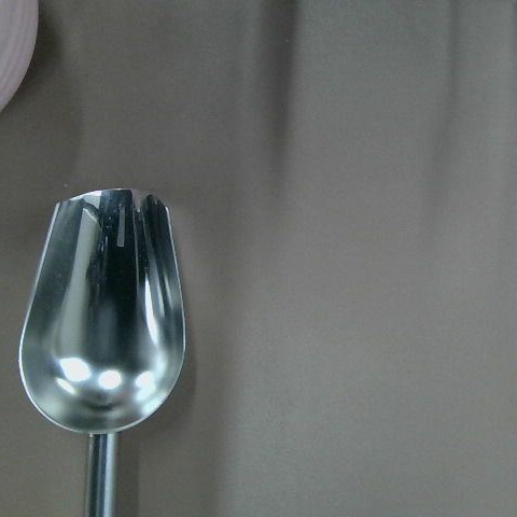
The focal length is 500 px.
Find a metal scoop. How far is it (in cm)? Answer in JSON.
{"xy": [102, 341], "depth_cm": 30.4}
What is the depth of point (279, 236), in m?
0.332
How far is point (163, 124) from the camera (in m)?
0.327
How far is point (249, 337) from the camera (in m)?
0.336
